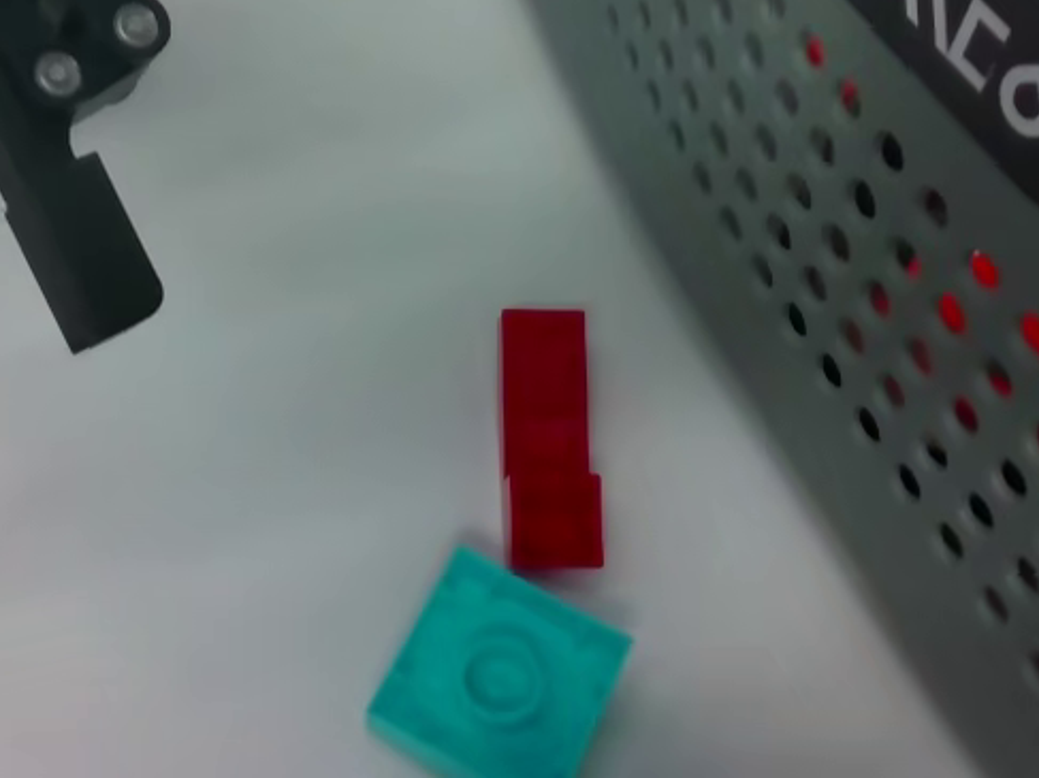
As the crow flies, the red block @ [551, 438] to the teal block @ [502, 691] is 0.045 m.
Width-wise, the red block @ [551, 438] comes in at 0.015 m.
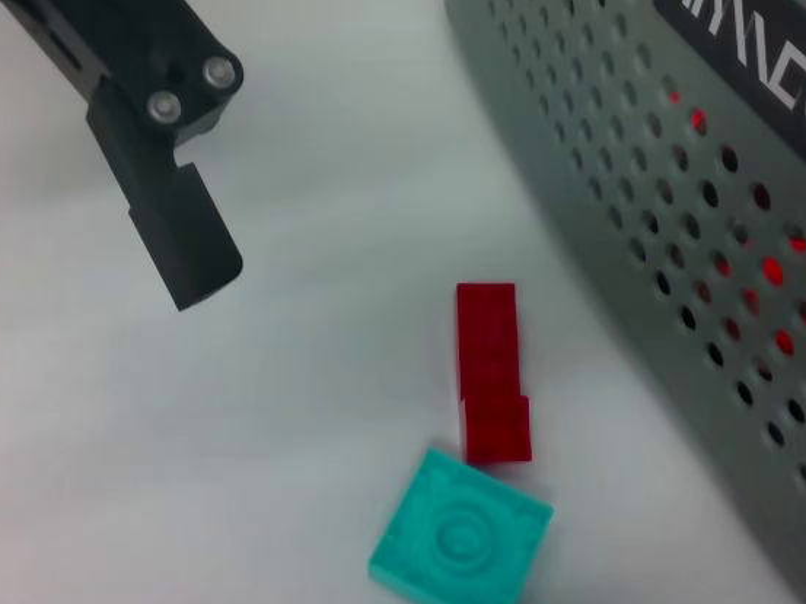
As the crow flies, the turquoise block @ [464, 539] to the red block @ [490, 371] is 0.043 m.
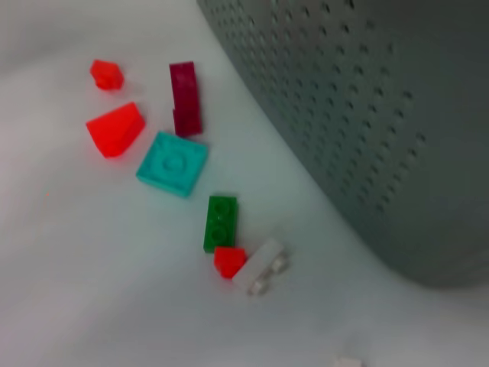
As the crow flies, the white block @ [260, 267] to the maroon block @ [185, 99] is 0.117 m.
